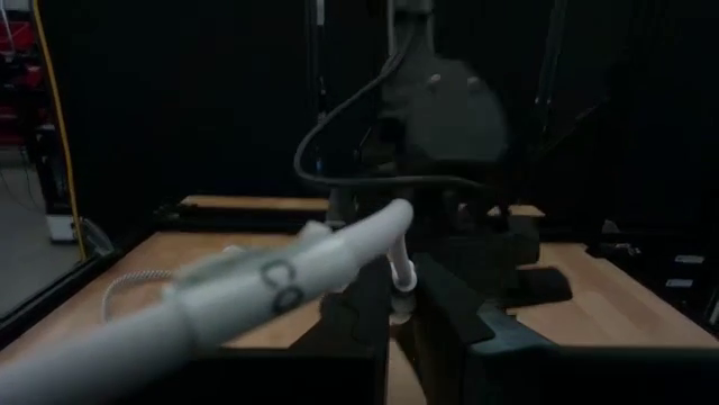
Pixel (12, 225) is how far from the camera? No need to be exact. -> roughly 2567 mm
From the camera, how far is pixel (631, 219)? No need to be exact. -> roughly 624 mm
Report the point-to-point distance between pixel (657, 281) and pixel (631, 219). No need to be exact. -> roughly 138 mm
